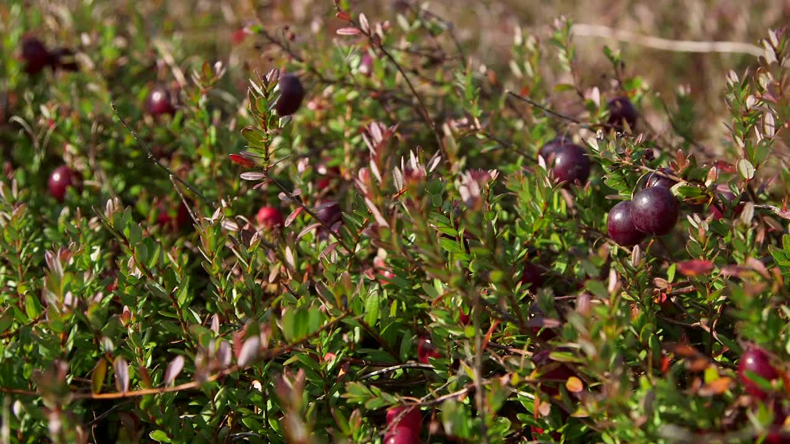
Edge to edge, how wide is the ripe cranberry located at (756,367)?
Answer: 16 millimetres
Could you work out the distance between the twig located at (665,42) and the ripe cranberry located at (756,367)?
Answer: 340 millimetres
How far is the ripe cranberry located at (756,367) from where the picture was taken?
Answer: 277 millimetres
